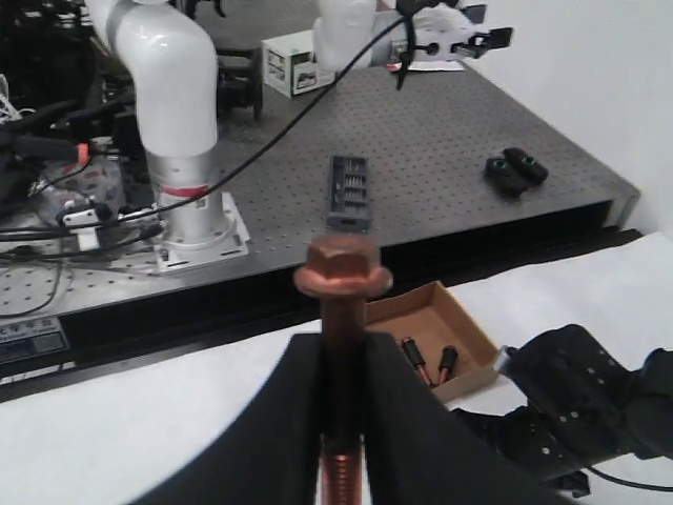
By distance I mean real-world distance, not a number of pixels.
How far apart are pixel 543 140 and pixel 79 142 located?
850 mm

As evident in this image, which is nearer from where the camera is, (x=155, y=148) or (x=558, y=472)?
(x=558, y=472)

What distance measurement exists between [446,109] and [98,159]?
70.1cm

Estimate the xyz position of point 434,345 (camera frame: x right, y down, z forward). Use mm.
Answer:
(133, 158, 712)

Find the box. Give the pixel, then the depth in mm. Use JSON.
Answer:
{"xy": [474, 335], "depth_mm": 687}

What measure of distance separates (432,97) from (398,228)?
47.3 cm

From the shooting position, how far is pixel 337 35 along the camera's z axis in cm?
70.4

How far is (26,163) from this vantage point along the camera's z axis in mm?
736

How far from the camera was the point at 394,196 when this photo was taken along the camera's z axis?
87.6 cm

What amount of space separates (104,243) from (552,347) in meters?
0.570

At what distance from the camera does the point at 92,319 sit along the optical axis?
2.156ft

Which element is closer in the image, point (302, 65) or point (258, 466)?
point (258, 466)

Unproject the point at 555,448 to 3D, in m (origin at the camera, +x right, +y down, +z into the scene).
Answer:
(0.176, 0.176, 0.423)

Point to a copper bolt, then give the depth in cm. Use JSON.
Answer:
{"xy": [344, 316], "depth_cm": 10.1}

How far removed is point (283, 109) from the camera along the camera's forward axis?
3.466 feet

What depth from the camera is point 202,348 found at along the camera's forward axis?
685 millimetres

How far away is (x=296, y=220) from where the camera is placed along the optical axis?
2.648ft

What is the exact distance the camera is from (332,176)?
2.863ft
